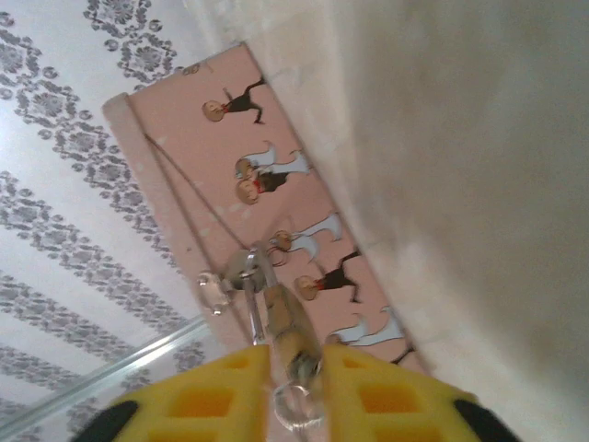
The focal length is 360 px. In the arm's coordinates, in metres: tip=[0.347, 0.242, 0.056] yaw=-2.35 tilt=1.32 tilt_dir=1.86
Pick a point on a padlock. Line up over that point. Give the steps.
Padlock: at (289, 322)
Going straight down, the gripper lands at: (454, 273)
Error right in the picture ≈ -0.007 m
Error up in the picture ≈ -0.020 m
Picture right, in the arm's axes = (cos(yaw), sin(yaw)) = (cos(-2.35), sin(-2.35)) = (-0.703, -0.711)
Picture up, in the arm's axes = (-sin(yaw), cos(yaw)) = (0.711, -0.703)
Move = error right × picture right + error up × picture up = -0.007 × (-0.703, -0.711) + (-0.020) × (0.711, -0.703) = (-0.009, 0.019) m
Target = tip + move = (0.347, 0.242) + (-0.009, 0.019) = (0.338, 0.261) m
Distance to move = √((-0.009)² + 0.019²) = 0.021 m
Lined up before moving (within 0.02 m)? 0.021 ≥ 0.02, so no
